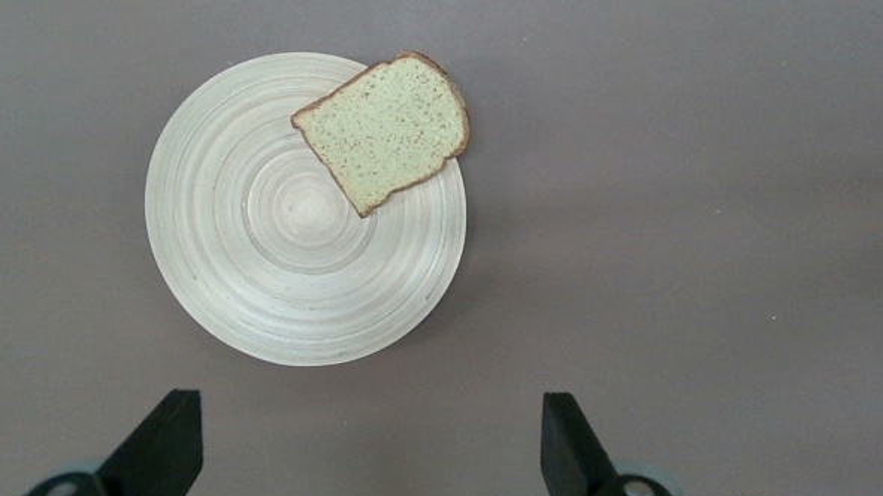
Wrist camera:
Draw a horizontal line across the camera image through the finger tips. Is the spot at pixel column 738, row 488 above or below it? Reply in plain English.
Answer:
In the camera image, the spot at pixel column 738, row 488 is below the finger tips.
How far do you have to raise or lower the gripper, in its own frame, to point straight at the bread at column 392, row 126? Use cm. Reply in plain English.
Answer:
You'd move 8.4 cm up.
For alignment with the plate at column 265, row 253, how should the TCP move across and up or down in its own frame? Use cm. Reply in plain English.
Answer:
It's 13.5 cm to the left and 4.0 cm down.
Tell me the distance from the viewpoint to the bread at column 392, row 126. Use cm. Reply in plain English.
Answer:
50.8 cm or so.
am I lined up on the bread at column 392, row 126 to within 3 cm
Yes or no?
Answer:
no
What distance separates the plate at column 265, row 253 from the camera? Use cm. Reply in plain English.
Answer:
Close to 57.4 cm.
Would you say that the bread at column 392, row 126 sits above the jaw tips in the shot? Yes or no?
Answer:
Yes.
